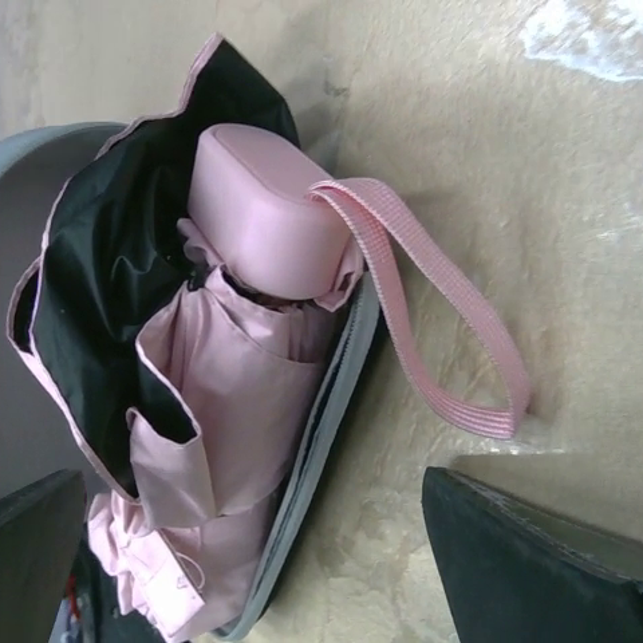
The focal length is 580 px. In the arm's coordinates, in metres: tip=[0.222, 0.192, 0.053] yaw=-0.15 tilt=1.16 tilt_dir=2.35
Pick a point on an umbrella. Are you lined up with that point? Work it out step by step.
Umbrella: pixel (236, 363)
Going straight down, the gripper lands at: (248, 472)
Offset right in the image ≈ -0.001 m
Offset up in the image ≈ 0.028 m
Image right, in the arm's axes = (cos(yaw), sin(yaw)) = (cos(-0.15), sin(-0.15)) = (0.989, -0.149)
Image up, in the arm's axes = (-sin(yaw), cos(yaw)) = (0.149, 0.989)
Move = offset right * image right + offset up * image up = -0.001 * (0.989, -0.149) + 0.028 * (0.149, 0.989) = (0.003, 0.028) m
Target = tip + move = (0.222, 0.192) + (0.003, 0.028) = (0.225, 0.220) m
Length of the move = sqrt(0.003^2 + 0.028^2) = 0.028 m
Lined up (within 0.02 m)? 0.028 >= 0.02, so no
